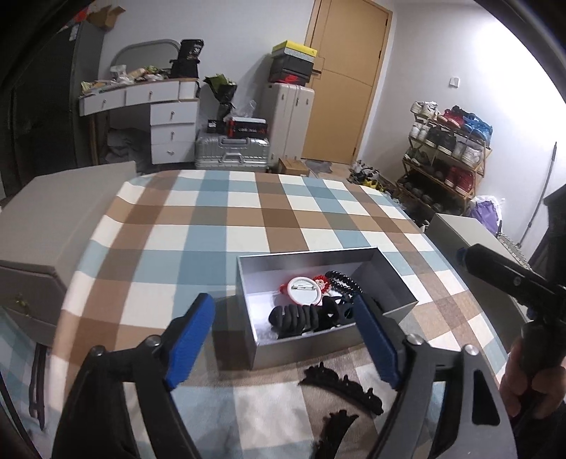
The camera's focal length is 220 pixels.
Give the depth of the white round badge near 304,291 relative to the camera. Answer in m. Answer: 0.244m
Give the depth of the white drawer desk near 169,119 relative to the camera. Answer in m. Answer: 1.175m
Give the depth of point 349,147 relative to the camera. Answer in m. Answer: 2.255m
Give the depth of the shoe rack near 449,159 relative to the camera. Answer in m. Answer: 1.176m
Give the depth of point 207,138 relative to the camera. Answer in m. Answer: 1.180m
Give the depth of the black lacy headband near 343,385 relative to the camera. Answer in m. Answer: 0.174m
